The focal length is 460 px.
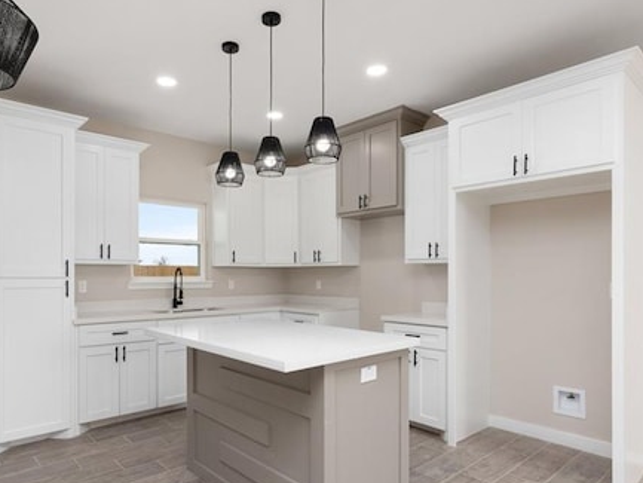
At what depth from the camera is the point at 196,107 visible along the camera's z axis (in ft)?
13.9

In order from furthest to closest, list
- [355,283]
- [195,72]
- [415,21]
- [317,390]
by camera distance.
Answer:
1. [355,283]
2. [195,72]
3. [415,21]
4. [317,390]

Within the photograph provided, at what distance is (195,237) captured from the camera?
5174 millimetres

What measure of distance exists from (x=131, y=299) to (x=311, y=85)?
2.72m

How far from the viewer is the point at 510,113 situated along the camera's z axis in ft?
11.1

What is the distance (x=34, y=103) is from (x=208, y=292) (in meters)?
2.52

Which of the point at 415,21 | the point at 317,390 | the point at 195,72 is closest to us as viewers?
the point at 317,390

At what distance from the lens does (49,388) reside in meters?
3.37

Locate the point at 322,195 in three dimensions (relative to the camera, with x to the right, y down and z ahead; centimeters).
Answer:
(0, -50, 519)

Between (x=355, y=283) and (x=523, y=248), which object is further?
(x=355, y=283)

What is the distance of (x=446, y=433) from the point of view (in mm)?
3612

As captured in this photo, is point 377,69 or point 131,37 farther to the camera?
point 377,69

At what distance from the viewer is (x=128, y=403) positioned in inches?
151

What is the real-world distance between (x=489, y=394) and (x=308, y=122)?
309 centimetres

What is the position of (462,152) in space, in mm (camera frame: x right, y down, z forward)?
(1049, -662, 3640)

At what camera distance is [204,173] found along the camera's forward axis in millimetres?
5246

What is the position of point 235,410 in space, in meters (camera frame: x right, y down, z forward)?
(-0.51, 0.99, 2.59)

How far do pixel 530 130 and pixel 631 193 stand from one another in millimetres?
716

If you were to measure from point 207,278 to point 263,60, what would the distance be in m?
2.65

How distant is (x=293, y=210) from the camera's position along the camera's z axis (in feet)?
18.0

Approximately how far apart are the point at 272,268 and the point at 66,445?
3160mm

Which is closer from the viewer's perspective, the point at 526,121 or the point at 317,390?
the point at 317,390

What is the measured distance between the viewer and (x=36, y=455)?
3.11 metres
